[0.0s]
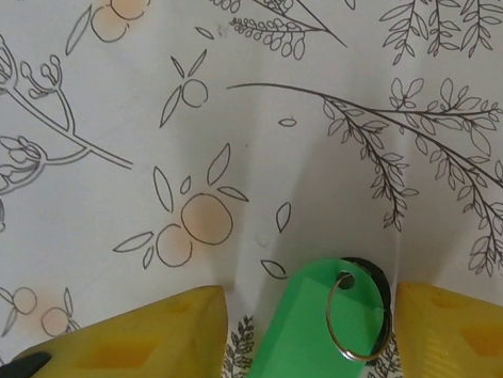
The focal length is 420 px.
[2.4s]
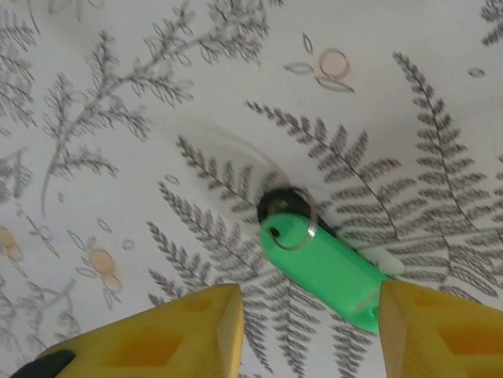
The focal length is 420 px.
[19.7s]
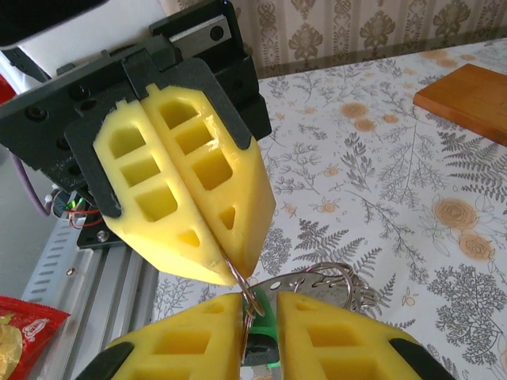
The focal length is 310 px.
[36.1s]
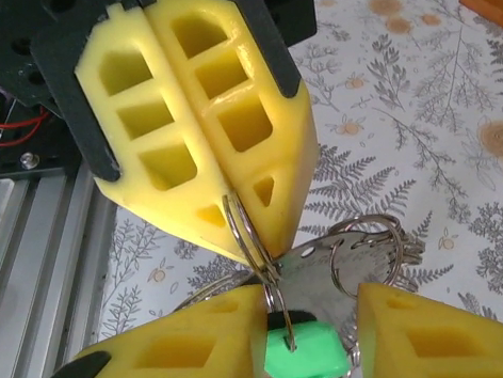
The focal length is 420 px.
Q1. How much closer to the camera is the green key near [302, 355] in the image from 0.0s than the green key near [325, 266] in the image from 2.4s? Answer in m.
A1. 0.030 m

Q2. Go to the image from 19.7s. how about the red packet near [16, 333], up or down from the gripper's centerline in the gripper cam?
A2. down

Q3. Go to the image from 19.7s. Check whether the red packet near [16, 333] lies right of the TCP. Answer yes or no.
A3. no

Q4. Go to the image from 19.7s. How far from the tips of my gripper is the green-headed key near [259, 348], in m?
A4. 0.021 m

